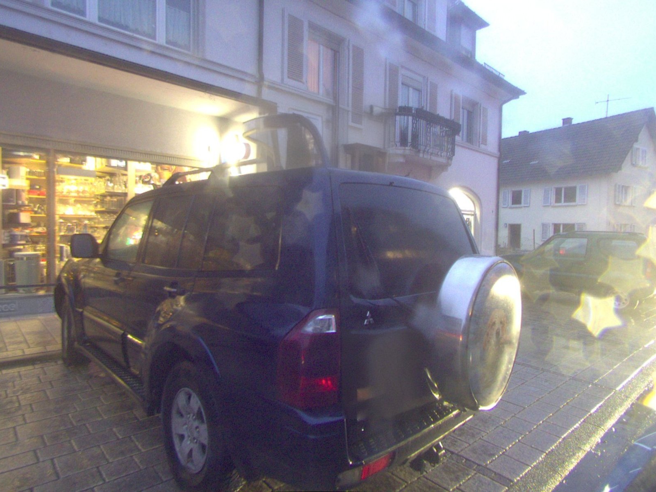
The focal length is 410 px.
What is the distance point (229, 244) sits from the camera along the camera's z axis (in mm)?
2204

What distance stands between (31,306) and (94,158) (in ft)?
7.97

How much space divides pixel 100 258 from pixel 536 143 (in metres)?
35.9

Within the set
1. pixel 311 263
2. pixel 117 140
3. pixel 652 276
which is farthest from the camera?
pixel 652 276

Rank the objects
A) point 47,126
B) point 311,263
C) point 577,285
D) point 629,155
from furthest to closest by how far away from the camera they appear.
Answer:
point 629,155, point 577,285, point 47,126, point 311,263

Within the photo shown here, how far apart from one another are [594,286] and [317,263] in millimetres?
8645

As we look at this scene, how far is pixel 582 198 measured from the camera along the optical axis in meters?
27.3

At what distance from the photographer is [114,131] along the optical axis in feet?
22.4

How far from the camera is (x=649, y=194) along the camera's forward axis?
28.8 meters

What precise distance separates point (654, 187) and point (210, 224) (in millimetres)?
35933

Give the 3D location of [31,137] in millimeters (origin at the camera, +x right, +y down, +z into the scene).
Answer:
(-4480, -1570, 6035)

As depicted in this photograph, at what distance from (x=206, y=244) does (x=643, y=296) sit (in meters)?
9.77

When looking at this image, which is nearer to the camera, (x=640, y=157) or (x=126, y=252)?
(x=126, y=252)

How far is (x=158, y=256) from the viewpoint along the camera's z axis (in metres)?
3.91

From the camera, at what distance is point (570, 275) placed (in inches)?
370

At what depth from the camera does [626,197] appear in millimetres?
27437

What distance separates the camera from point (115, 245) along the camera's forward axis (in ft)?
12.2

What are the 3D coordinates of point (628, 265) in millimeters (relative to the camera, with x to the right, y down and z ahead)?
(6303, 400, 8689)

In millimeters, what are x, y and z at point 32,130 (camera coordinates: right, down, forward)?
(-4461, -1683, 6025)

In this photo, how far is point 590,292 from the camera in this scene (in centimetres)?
938

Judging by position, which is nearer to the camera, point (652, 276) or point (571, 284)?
point (652, 276)

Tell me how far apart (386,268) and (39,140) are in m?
6.05
